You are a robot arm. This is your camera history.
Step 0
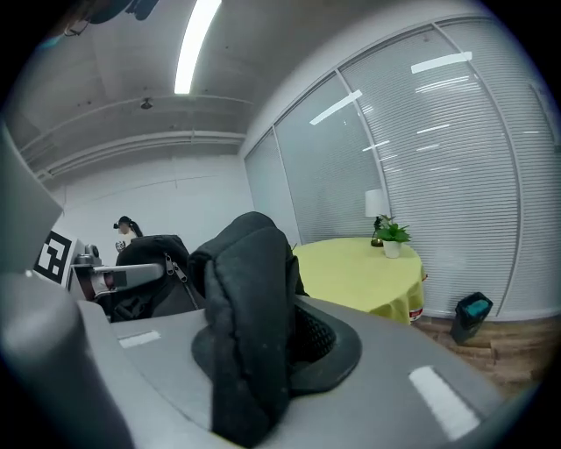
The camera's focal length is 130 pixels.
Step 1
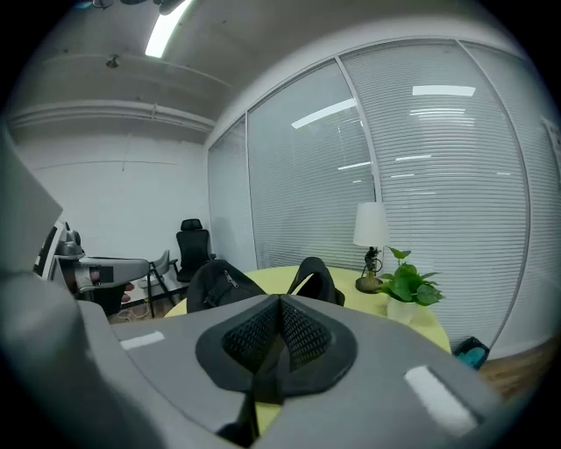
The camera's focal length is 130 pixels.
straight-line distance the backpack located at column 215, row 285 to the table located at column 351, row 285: 60 centimeters
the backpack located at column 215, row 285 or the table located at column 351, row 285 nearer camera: the backpack
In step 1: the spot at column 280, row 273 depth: 84 centimeters
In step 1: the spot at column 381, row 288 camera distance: 32 centimeters
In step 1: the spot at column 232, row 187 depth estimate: 153 centimeters
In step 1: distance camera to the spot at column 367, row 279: 52 centimeters
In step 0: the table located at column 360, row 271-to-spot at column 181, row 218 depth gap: 149 centimeters
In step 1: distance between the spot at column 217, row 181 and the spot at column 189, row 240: 102 centimeters
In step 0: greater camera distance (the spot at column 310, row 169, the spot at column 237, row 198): the spot at column 237, row 198
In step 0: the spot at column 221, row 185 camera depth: 247 centimeters
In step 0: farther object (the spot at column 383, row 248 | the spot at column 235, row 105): the spot at column 235, row 105
